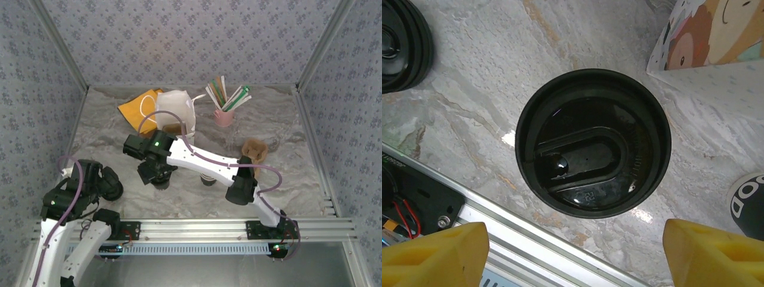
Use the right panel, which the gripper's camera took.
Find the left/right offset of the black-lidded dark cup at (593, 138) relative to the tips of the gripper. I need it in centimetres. 0.9 to the right
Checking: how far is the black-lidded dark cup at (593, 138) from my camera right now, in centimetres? 11.8
